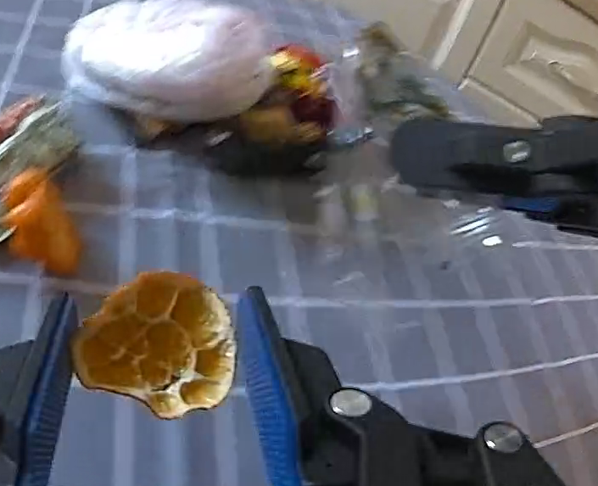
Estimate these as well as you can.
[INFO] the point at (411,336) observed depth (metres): 0.22
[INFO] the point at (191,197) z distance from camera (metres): 0.23
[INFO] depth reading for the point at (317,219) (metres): 0.25
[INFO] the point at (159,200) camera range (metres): 0.22
